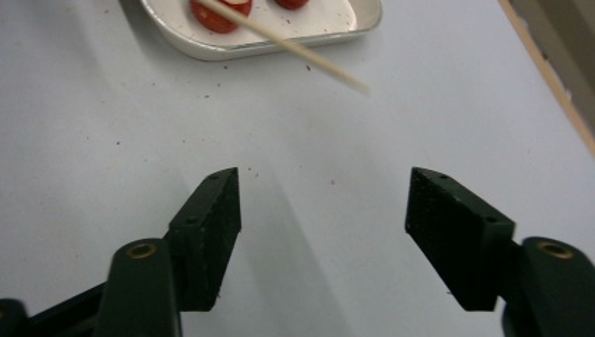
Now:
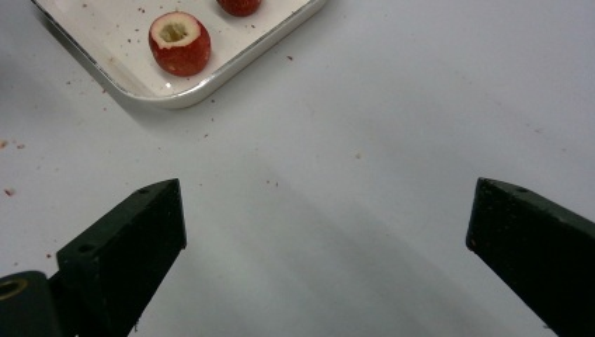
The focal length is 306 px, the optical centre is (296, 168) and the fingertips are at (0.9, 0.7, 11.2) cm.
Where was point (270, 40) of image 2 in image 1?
[301, 44]
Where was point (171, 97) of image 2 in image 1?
[189, 41]
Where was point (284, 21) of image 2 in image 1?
[318, 36]
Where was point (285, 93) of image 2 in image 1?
[292, 96]
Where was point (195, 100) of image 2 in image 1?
[209, 57]
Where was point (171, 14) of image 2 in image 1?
out of view
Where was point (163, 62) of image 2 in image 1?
[198, 4]
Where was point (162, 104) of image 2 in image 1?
[175, 42]
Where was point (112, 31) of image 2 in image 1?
out of view
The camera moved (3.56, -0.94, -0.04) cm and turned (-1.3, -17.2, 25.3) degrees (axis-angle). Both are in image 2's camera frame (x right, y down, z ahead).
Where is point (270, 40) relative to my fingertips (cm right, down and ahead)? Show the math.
Same point in image 1: (301, 44)
Lens distortion: small
With the camera's turn undone = (301, 44) rotated by (1.3, 17.2, -25.3) degrees = (335, 23)
Disparity in x = 335 - 270 = 65 px
Pixels from centre = 335 - 296 = 39 px
Depth = (focal length × move right - pixels from centre × move ahead) / disparity = (306 × 3.56 - 39 × (-0.04)) / 65 = (1089.36 - (-1.56)) / 65 = 1090.92 / 65 = 16.8 cm
Right of the camera = (x - centre x) × depth / focal length = (270 - 296) × 16.8 / 306 = -1.4 cm
Down from the camera = (y - centre y) × depth / focal length = (40 - 168) × 16.8 / 306 = -7.0 cm
From the fingertips = (right, down, depth) - fingertips = (-1.4, -7.0, 16.8) - (0.9, 0.7, 11.2) = (-2.3, -7.7, 5.6) cm
If I closed now, would that point be between the fingertips? no
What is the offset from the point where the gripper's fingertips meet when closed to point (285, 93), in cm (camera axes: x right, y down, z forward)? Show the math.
Same point in image 1: (292, 96)
Lens distortion: small
With the camera's turn undone = (292, 96) rotated by (1.3, 17.2, -25.3) degrees = (350, 75)
Disparity in x = 350 - 285 = 65 px
Pixels from centre = 350 - 296 = 54 px
Depth = (focal length × move right - pixels from centre × move ahead) / disparity = (306 × 3.56 - 54 × (-0.04)) / 65 = (1089.36 - (-2.16)) / 65 = 1091.52 / 65 = 16.8 cm
Right of the camera = (x - centre x) × depth / focal length = (285 - 296) × 16.8 / 306 = -0.6 cm
Down from the camera = (y - centre y) × depth / focal length = (93 - 168) × 16.8 / 306 = -4.1 cm
From the fingertips = (right, down, depth) - fingertips = (-0.6, -4.1, 16.8) - (0.9, 0.7, 11.2) = (-1.5, -4.8, 5.6) cm
If I closed now, would that point be between the fingertips? no
